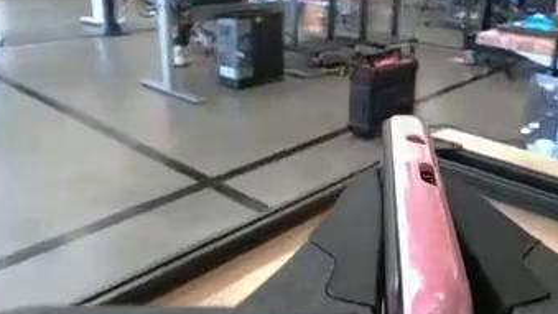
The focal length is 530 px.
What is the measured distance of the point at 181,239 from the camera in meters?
2.073

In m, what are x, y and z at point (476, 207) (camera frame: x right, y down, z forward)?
(0.032, 0.008, 0.084)

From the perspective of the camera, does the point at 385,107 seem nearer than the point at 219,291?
No

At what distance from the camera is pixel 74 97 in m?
3.593

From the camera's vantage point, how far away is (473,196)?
0.090m

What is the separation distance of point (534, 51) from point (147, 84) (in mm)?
2680

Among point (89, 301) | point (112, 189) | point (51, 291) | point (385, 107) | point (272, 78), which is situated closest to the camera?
point (89, 301)

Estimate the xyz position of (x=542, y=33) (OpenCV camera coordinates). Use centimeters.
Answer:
(105.2, -49.1, 197.8)

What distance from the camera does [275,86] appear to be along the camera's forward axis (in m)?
3.863

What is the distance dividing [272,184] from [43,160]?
44.38 inches

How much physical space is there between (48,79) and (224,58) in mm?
1273

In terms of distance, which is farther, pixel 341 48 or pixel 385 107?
pixel 341 48

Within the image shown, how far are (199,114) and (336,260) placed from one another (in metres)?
3.270

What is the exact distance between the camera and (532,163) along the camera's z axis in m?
0.696

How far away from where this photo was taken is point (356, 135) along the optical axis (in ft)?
9.788

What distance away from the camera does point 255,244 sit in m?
0.566

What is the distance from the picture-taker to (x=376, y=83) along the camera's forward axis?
9.625 ft

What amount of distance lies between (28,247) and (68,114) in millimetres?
1443

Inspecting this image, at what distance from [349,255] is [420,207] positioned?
0.63 inches

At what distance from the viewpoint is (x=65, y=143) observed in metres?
2.899

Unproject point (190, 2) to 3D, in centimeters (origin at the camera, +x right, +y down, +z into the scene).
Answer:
(-58.1, -103.3, 356.7)

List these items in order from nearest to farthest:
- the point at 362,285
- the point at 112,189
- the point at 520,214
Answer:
the point at 362,285 < the point at 520,214 < the point at 112,189

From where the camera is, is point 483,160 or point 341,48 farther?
point 341,48
